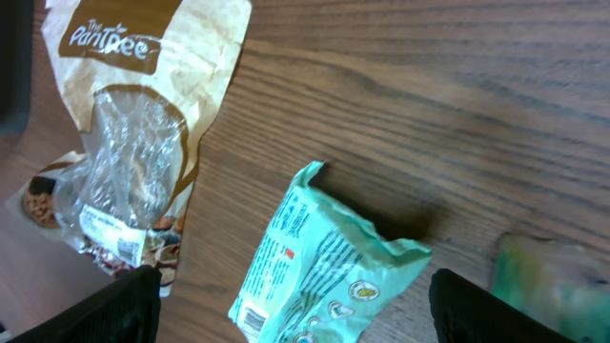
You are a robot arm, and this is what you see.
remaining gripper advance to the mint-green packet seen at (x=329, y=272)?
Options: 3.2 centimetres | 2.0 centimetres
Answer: 3.2 centimetres
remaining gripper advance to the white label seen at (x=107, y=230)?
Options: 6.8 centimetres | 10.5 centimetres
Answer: 10.5 centimetres
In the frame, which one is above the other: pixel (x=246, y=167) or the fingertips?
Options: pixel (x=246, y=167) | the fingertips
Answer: pixel (x=246, y=167)
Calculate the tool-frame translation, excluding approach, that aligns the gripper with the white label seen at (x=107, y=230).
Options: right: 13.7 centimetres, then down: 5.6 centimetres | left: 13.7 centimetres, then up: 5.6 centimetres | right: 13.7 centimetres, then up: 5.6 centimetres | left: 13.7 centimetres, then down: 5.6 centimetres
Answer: left: 13.7 centimetres, then down: 5.6 centimetres
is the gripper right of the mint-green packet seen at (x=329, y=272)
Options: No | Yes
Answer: No
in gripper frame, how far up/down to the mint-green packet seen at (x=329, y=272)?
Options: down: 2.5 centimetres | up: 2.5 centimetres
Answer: down: 2.5 centimetres
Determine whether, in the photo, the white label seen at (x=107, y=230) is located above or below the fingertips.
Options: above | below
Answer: above
